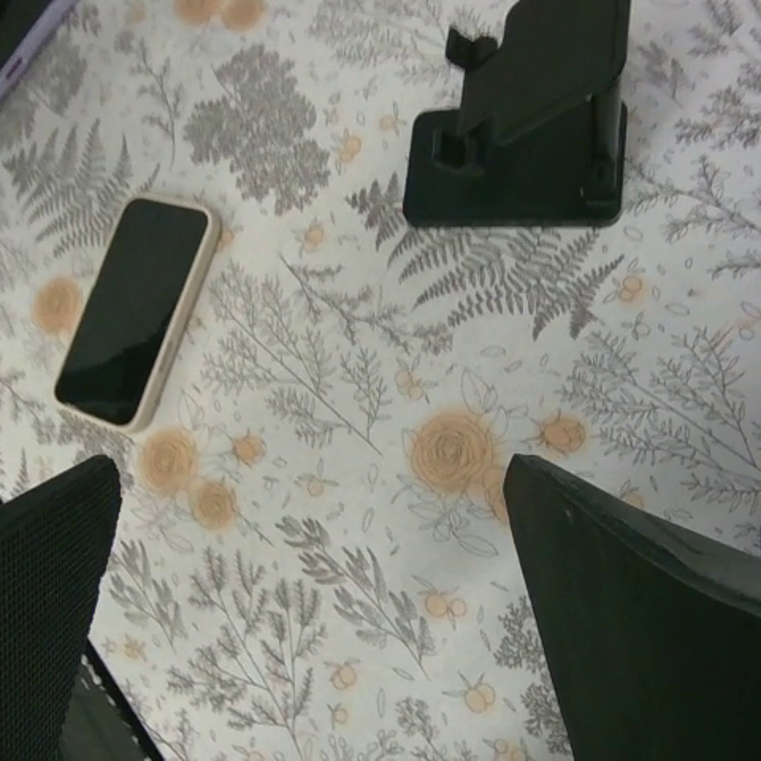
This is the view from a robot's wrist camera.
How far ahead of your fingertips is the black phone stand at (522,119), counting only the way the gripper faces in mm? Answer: Around 180 mm
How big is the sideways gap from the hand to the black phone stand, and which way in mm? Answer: Right by 84 mm
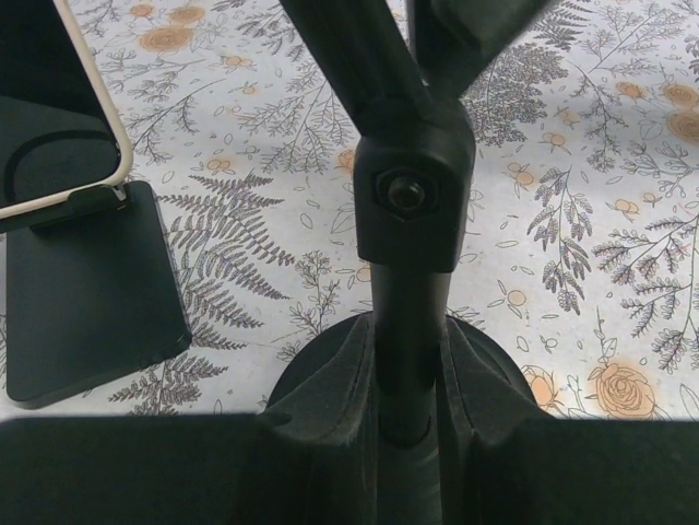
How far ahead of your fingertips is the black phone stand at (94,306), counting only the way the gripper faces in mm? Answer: Around 41 mm
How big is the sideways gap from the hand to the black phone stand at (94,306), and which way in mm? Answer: Left by 147 mm
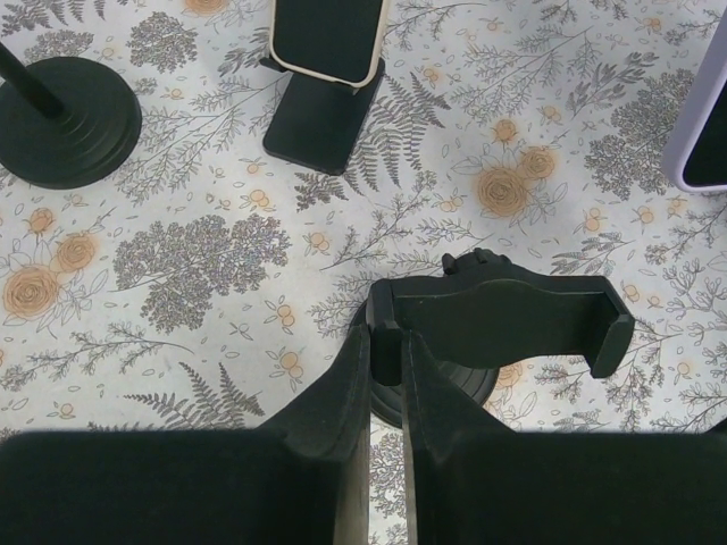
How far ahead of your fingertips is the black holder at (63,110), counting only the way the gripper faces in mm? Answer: Around 256 mm
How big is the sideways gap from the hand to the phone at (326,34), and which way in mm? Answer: Left by 45 mm
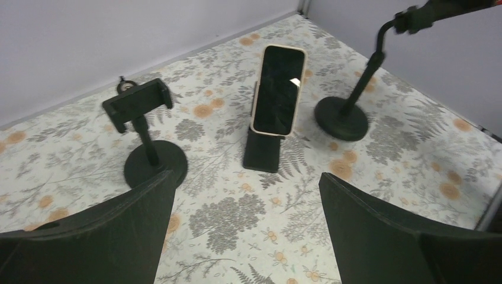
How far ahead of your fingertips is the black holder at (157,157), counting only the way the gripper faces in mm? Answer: Around 183 mm
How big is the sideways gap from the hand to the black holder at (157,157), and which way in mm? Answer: Left by 161 mm
